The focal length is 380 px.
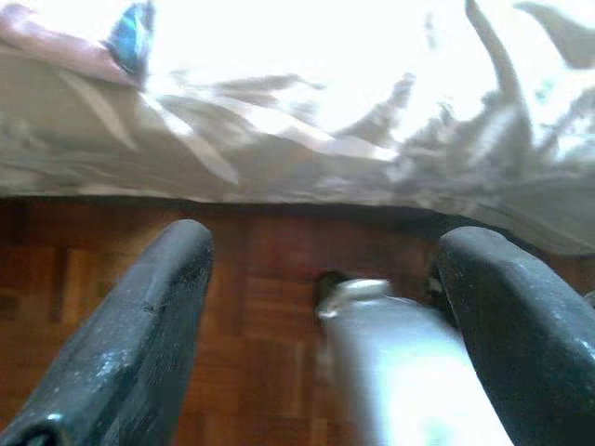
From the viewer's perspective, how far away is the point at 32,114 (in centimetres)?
25.8

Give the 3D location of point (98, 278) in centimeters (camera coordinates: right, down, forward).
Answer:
(-36.0, 10.2, 67.2)

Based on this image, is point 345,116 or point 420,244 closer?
point 345,116

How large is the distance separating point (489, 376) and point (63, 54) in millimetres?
266

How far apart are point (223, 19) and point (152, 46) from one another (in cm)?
4.7

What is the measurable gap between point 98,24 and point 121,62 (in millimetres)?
22

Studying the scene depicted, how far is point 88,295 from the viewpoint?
67.0cm

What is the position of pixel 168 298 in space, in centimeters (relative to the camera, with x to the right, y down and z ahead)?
(-2.3, 1.4, 6.6)

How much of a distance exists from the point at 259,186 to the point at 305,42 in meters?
0.119

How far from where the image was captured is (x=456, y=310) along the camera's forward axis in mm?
92

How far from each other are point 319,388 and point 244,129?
55.6 cm

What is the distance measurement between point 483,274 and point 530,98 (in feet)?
0.713

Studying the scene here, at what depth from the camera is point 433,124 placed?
25.0 cm

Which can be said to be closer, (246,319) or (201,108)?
(201,108)

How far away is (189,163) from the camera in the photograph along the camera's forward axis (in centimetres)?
28.7

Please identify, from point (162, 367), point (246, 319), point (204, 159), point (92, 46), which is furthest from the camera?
point (246, 319)

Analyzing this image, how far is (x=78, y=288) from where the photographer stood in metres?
0.672

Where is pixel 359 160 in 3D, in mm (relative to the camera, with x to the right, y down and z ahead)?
(44, -45, 273)

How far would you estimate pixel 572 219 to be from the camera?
0.351 meters

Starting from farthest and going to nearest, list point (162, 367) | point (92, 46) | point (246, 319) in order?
point (246, 319) → point (92, 46) → point (162, 367)

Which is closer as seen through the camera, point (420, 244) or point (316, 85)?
point (316, 85)

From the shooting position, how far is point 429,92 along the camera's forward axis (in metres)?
0.241

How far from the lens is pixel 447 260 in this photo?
0.098m
